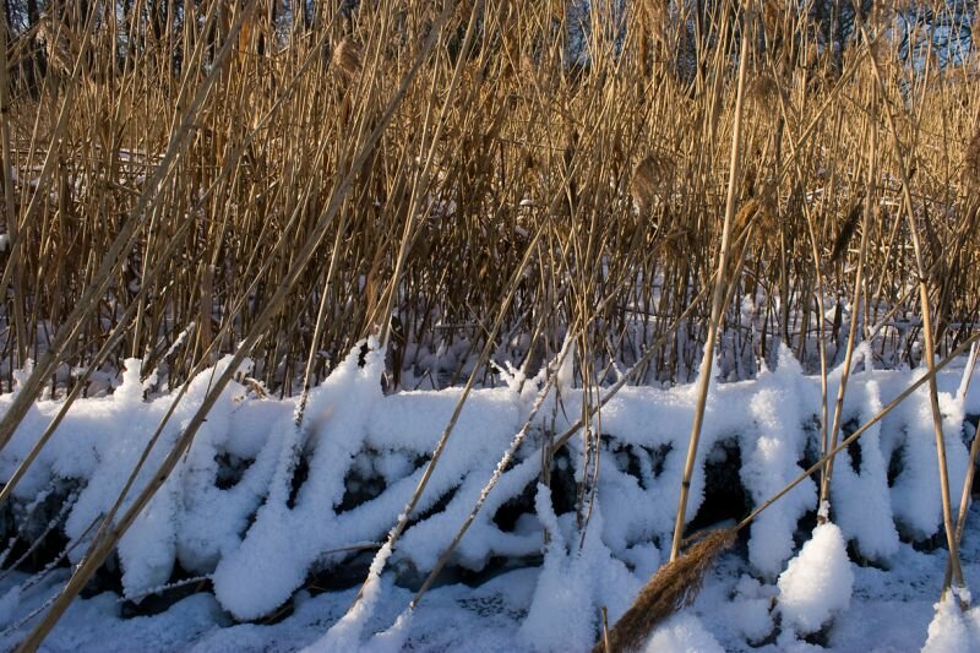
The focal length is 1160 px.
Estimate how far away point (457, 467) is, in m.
2.297
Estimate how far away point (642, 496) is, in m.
2.342
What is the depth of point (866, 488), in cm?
241.3
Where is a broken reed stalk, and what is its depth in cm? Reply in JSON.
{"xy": [238, 358], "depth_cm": 155.1}
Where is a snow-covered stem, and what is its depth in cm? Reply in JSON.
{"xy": [455, 413], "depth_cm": 202.3}
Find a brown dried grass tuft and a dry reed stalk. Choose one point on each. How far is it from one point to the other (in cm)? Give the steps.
Brown dried grass tuft: pixel (667, 592), depth ≈ 158.3 cm
Dry reed stalk: pixel (925, 347), depth ≈ 199.9 cm
Gap across the image ≈ 60.4 cm
Depth gap = 199.9 - 158.3 = 41.6 cm
Total distance = √(gap across the image² + depth gap²) = √(60.4² + 41.6²) = 73.3 cm
